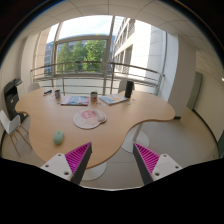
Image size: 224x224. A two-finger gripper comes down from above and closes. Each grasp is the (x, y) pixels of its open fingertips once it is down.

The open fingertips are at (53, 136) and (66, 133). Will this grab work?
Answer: Yes

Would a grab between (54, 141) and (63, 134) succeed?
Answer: No

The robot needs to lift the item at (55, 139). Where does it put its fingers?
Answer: [[52, 137], [65, 138]]

